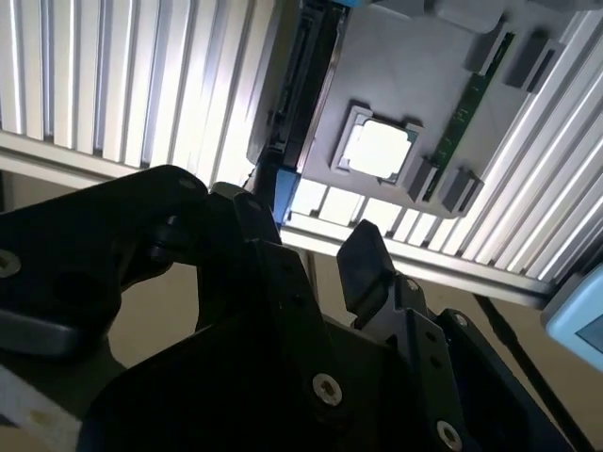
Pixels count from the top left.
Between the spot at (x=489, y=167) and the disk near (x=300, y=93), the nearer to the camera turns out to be the disk near (x=300, y=93).
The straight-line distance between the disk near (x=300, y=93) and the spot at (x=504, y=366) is 12.1 cm.
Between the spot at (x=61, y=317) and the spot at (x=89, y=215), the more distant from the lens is the spot at (x=89, y=215).
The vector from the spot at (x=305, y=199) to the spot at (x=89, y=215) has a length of 27.6 cm.
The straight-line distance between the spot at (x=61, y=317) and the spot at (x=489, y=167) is 35.4 cm.
